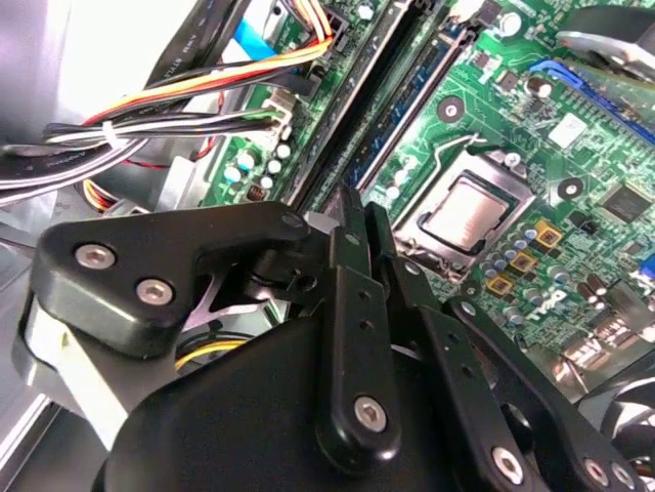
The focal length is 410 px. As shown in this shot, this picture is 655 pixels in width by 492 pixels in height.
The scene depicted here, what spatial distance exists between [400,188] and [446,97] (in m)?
0.047

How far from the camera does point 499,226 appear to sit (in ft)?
0.674

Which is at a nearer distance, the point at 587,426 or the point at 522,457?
the point at 522,457

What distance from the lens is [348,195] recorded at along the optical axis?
0.165 meters

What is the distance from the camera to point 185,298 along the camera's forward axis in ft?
0.248

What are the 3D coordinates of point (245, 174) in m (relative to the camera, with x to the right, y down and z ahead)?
(-0.040, -0.033, 0.200)

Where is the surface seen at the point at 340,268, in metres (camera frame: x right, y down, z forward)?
(0.003, 0.006, 0.101)

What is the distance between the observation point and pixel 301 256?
11.3 cm

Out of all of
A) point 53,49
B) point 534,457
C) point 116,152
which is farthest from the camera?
point 53,49

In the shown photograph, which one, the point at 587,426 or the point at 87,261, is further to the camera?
the point at 587,426

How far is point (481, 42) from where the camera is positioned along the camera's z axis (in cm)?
16.5

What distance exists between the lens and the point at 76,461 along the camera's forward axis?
0.207 meters

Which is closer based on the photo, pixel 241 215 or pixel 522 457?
pixel 522 457

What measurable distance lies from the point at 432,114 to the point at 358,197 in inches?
2.13

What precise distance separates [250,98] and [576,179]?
6.29 inches

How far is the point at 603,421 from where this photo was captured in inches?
7.79

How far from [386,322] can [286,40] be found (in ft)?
0.440

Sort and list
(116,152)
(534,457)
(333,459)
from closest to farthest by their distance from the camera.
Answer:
1. (333,459)
2. (534,457)
3. (116,152)

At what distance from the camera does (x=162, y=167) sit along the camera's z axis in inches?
8.38

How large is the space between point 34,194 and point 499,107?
187mm

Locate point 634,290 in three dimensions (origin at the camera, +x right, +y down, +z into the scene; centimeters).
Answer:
(17.4, 2.7, 22.7)

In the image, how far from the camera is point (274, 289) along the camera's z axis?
0.113 m
